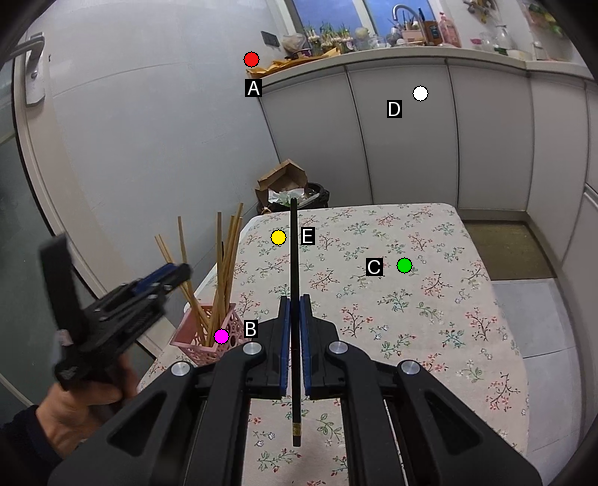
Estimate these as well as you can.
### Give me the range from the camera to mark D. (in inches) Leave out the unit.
24.1

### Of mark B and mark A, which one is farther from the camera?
mark A

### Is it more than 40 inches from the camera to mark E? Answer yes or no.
no

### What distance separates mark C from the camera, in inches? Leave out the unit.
15.2

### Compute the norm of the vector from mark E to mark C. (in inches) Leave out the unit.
12.3

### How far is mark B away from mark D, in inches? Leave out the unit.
37.2

